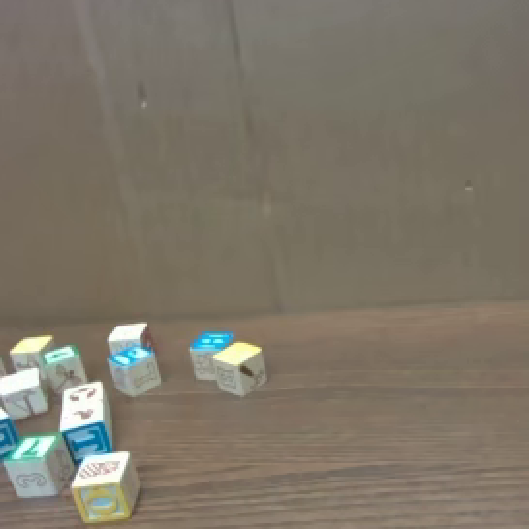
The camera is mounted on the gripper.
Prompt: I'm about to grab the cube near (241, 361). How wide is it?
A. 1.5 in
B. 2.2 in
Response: A

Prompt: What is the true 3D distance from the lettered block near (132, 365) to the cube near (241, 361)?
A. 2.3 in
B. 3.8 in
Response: B

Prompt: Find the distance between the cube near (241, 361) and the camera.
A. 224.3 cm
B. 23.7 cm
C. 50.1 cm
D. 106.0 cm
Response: C

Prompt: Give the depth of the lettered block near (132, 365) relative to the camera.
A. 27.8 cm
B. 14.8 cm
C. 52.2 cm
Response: C

